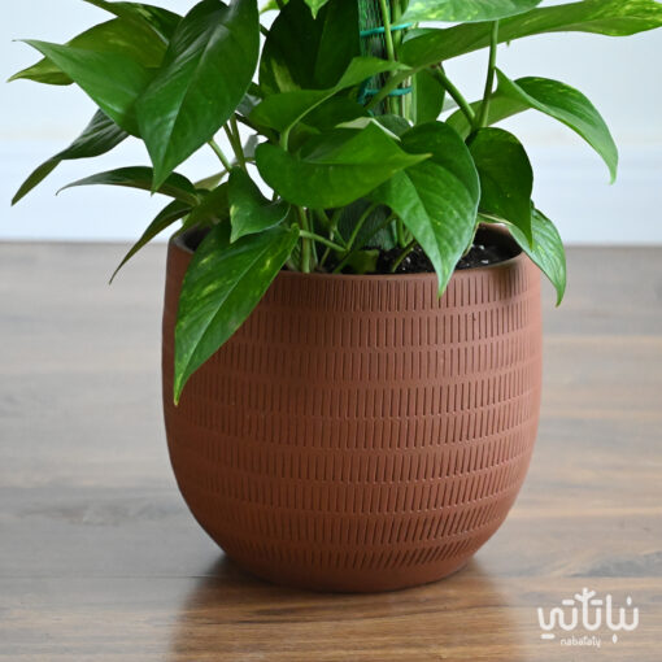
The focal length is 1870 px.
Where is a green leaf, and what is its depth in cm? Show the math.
Pixel: (223, 292)
Opposite edges: (174, 396), (273, 227)
Size in pixels = √((273 - 174)² + (396 - 227)²) = 196 px
True size ≈ 11.5 cm
Depth = focal length · true size / size in pixels = 1870 · 11.5 / 196 = 109.7 cm
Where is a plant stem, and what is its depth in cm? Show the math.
Pixel: (490, 78)
Opposite edges: (480, 127), (497, 21)
Size in pixels = √((497 - 480)² + (127 - 21)²) = 107 px
True size ≈ 6.7 cm
Depth = focal length · true size / size in pixels = 1870 · 6.7 / 107 = 117.1 cm
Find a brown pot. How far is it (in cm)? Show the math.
Pixel: (361, 423)
Opposite edges: (182, 488), (540, 356)
Size in pixels = √((540 - 182)² + (488 - 356)²) = 382 px
True size ≈ 24.2 cm
Depth = focal length · true size / size in pixels = 1870 · 24.2 / 382 = 118.5 cm
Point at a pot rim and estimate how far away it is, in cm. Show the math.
Pixel: (379, 277)
Opposite edges: (169, 243), (519, 261)
Size in pixels = √((519 - 169)² + (261 - 243)²) = 350 px
True size ≈ 23.1 cm
Depth = focal length · true size / size in pixels = 1870 · 23.1 / 350 = 123.4 cm
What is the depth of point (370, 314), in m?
1.159
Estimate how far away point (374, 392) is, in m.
1.166
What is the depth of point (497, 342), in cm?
119.5
